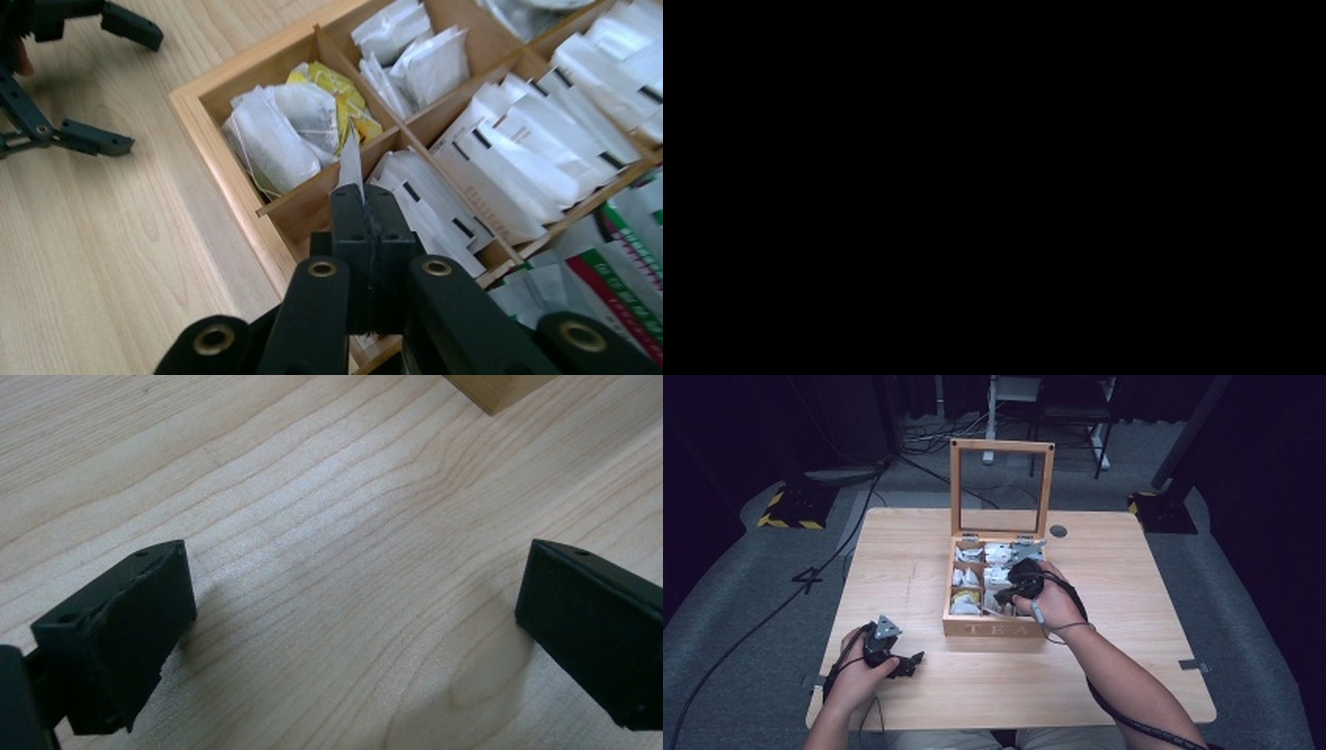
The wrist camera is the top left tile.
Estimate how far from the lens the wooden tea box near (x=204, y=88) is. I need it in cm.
I'd say 16.1 cm.
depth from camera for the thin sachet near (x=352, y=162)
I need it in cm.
12.1 cm.
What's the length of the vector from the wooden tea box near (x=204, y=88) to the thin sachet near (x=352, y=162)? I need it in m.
Somewhere around 0.088 m.
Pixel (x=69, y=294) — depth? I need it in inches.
The camera is 8.2 in from pixel (x=69, y=294).
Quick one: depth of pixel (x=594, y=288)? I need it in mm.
Somewhere near 115 mm.
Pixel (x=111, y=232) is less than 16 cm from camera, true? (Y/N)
N
